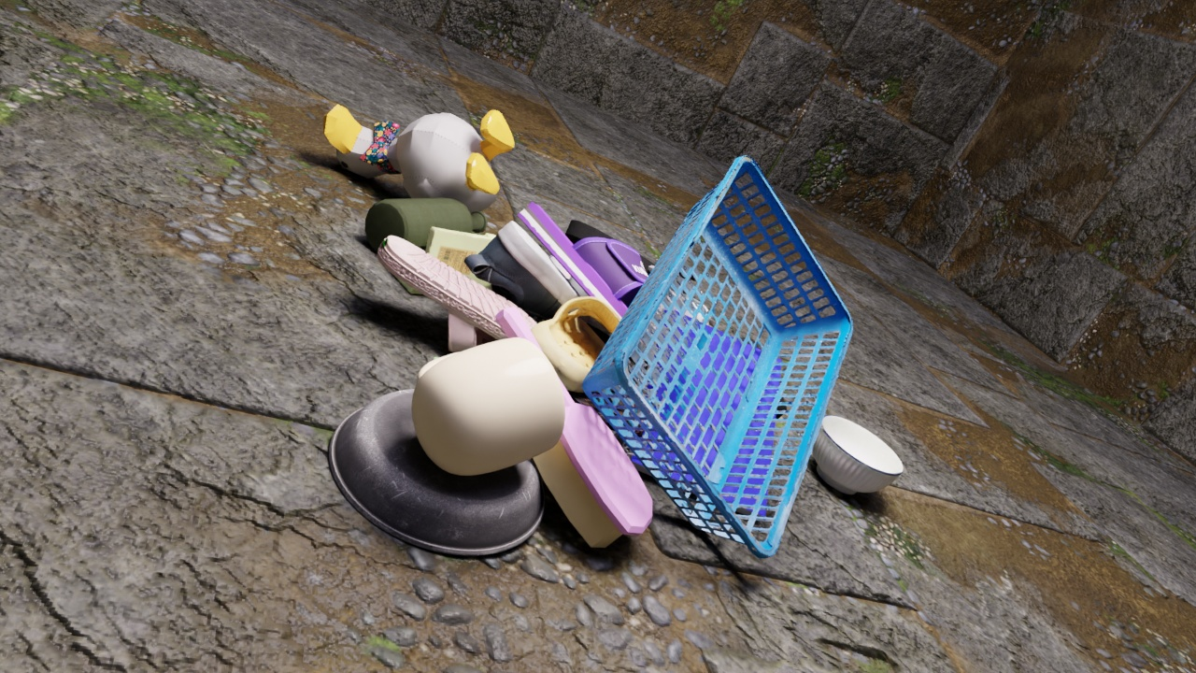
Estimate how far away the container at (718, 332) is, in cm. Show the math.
Edge pixels: (738, 158), (769, 556)
Physical size across the view ≈ 41.2 cm
Apparent size = √((769 − 738)² + (556 − 158)²) = 399 px
Focal length ≈ 860 px
Depth = focal length × physical size / apparent size = 860 × 41.2 / 399 = 88.8 cm
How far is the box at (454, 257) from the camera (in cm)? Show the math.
Edge pixels: (399, 282), (489, 283)
Physical size across the view ≈ 11.4 cm
Apparent size = √((489 − 399)² + (283 − 282)²) = 90 px
Depth = focal length × physical size / apparent size = 860 × 11.4 / 90 = 108.9 cm
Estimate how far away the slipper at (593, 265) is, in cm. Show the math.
Edge pixels: (516, 216), (643, 284)
Physical size across the view ≈ 18.6 cm
Apparent size = √((643 − 516)² + (284 − 216)²) = 144 px
Depth = focal length × physical size / apparent size = 860 × 18.6 / 144 = 111.1 cm
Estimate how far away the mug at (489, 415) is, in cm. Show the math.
Edge pixels: (411, 406), (565, 406)
Physical size across the view ≈ 12.2 cm
Apparent size = 565 − 411 = 154 px
Depth = focal length × physical size / apparent size = 860 × 12.2 / 154 = 68.1 cm
